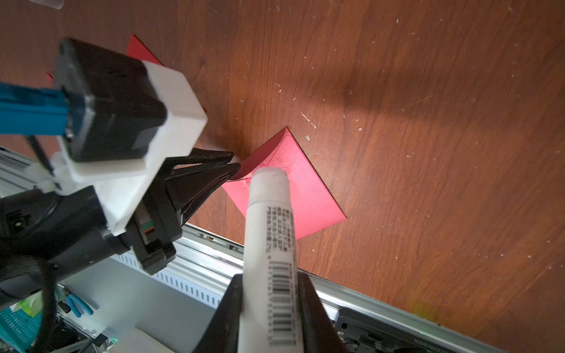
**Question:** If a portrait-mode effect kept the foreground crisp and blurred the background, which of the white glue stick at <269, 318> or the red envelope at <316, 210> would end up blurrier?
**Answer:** the red envelope

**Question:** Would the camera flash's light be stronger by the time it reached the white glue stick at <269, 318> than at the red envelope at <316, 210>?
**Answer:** yes

